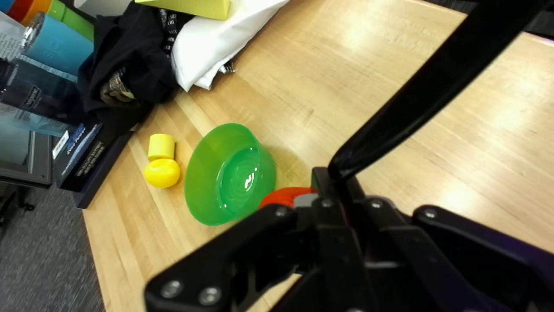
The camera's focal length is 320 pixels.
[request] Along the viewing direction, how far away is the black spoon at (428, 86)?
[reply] 96 millimeters
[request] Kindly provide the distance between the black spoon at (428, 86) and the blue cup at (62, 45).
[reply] 671 millimeters
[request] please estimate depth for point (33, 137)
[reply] 3557 millimeters
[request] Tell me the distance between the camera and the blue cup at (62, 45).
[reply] 576 millimeters
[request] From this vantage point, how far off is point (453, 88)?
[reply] 91 millimeters
